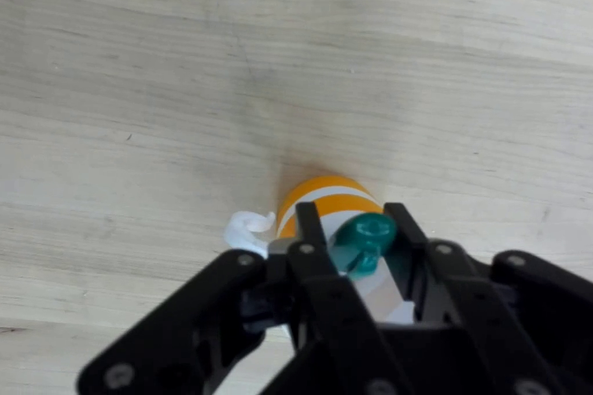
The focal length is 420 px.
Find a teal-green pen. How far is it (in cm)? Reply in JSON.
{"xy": [369, 228], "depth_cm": 15.7}
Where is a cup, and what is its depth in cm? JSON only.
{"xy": [333, 202], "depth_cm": 22.0}
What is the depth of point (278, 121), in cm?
24.8
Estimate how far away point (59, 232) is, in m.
0.267
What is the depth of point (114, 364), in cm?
8.3
